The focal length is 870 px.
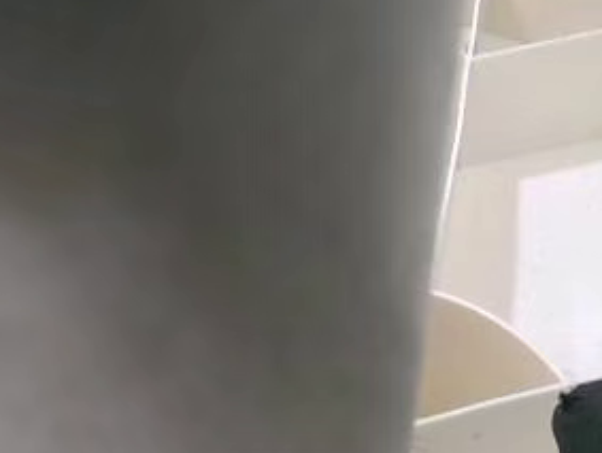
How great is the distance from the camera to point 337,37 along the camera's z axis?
0.051 m

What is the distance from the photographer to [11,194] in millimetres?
45

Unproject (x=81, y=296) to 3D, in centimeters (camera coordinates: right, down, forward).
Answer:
(-1.2, 0.4, 4.8)

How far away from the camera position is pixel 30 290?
47 mm

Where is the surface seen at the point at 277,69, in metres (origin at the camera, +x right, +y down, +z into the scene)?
(-0.001, -0.009, 0.049)

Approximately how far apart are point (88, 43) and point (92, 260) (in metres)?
0.012

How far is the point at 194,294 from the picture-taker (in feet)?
0.165

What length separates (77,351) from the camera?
0.049 metres

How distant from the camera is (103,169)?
0.150 feet

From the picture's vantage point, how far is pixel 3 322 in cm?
4.7

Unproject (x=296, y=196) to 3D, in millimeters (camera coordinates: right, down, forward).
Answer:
(0, -2, 53)

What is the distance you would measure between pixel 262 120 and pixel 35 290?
16 millimetres

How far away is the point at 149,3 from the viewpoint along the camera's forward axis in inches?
1.72

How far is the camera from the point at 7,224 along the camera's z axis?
0.149 ft
